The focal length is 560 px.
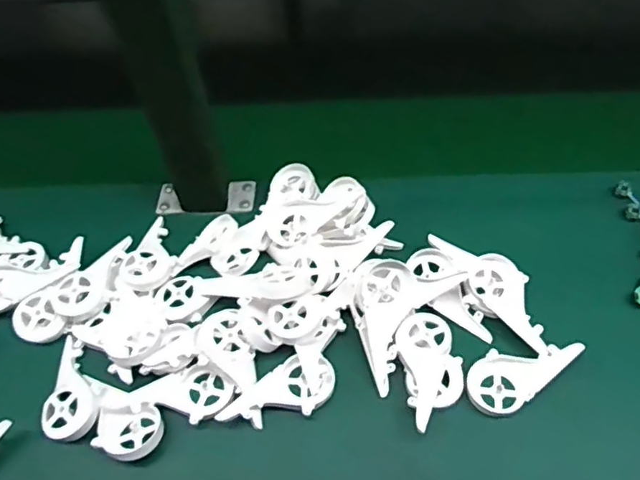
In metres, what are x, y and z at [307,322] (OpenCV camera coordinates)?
(-0.010, 0.068, 0.460)

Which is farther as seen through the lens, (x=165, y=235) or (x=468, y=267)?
(x=165, y=235)

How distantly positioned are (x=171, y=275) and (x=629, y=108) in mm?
626

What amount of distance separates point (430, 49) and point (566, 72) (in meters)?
0.327

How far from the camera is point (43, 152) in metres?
1.048

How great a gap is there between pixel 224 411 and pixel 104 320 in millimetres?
140

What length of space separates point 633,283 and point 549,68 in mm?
936

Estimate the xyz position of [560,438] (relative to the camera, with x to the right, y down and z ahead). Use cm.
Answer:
(17.8, 14.6, 41.3)

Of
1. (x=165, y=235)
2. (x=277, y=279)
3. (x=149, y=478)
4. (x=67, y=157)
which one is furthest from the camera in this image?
(x=67, y=157)

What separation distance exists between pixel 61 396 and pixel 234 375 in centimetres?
13.8

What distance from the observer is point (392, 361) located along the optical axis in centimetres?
44.8

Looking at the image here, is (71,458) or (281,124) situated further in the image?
(281,124)

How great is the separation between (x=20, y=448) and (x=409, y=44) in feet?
4.082

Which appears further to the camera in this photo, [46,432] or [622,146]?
[622,146]

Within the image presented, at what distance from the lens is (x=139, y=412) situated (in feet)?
1.448

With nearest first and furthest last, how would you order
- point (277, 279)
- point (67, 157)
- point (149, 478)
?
1. point (149, 478)
2. point (277, 279)
3. point (67, 157)

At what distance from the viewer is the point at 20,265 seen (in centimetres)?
52.6

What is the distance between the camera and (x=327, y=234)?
50.5cm

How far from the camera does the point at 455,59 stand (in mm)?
1369

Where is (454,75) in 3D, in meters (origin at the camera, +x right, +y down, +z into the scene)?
(0.339, -0.415, 1.383)

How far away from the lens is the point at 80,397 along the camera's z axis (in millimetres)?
442

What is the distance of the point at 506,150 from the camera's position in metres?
0.824

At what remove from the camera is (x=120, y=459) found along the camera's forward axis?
0.418 metres
